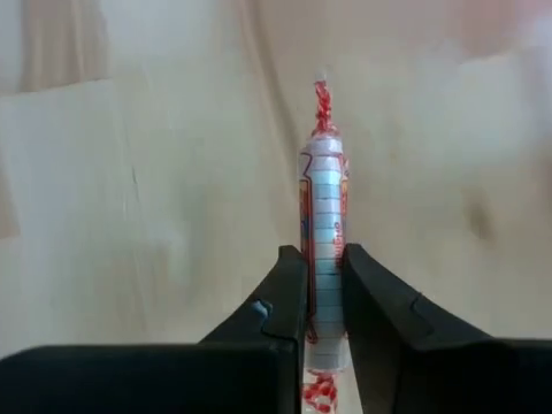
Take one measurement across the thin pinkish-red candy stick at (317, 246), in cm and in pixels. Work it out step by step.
True size: about 1.1 cm
Opposite edges: (301, 246), (344, 246)
Size in the image = 344 - 301 = 43 px
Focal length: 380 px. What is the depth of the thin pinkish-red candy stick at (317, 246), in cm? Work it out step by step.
Distance from the camera = focal length * true size / size in the image = 380 * 1.1 / 43 = 9.7 cm
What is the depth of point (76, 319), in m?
0.129
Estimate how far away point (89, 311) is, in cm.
13.0
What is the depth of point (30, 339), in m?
0.126
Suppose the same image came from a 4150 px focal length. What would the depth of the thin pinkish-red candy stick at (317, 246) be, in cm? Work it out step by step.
Distance from the camera = focal length * true size / size in the image = 4150 * 1.1 / 43 = 106.2 cm
